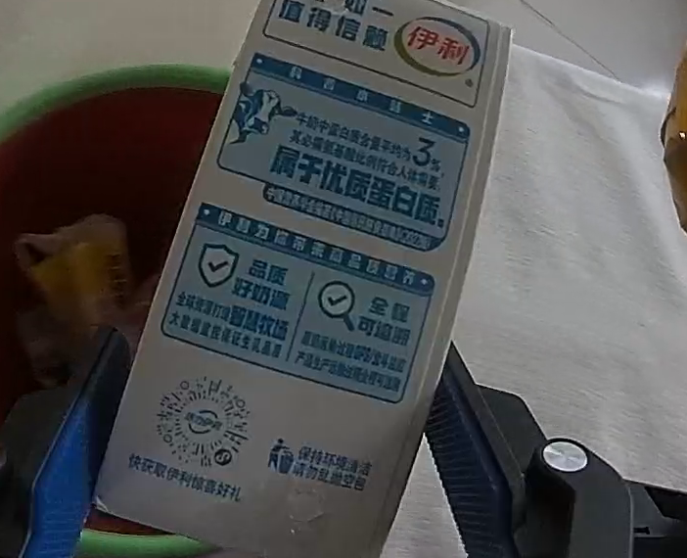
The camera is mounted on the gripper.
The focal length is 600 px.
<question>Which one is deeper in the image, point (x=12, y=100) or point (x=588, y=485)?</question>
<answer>point (x=12, y=100)</answer>
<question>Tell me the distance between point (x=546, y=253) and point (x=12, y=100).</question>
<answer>~12.8 in</answer>
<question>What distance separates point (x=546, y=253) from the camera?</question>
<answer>~14.0 in</answer>
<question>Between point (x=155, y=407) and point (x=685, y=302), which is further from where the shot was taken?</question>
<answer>point (x=685, y=302)</answer>
